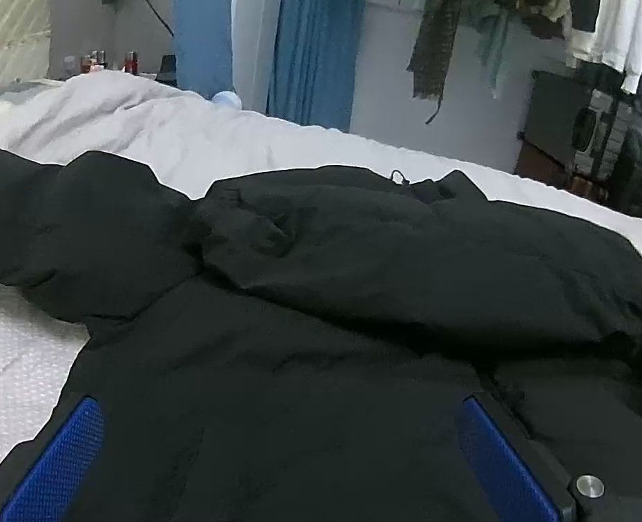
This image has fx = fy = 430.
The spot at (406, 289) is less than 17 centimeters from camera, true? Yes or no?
no

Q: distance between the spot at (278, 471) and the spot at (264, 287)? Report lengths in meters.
0.134 meters

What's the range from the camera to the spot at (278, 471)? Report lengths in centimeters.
19.1 centimeters

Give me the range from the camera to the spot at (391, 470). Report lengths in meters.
0.199 meters

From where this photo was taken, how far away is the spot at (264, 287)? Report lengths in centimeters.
29.2 centimeters

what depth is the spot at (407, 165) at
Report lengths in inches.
29.1 inches

